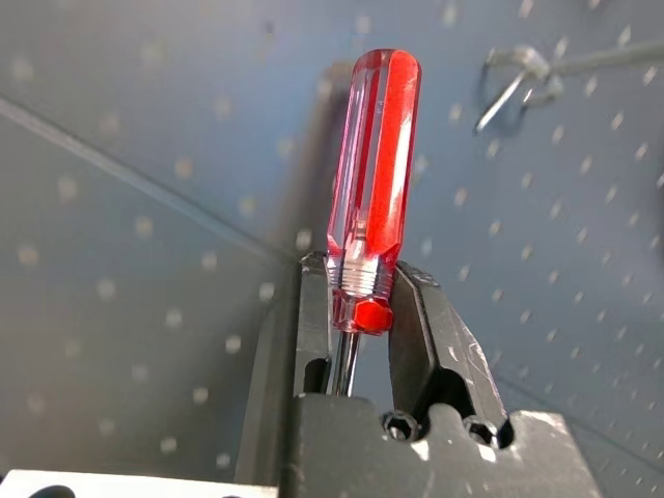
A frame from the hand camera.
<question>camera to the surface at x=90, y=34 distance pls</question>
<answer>126 millimetres</answer>
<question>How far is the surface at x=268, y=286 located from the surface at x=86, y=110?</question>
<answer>85 millimetres</answer>
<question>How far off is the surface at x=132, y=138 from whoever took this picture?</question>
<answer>135 millimetres</answer>
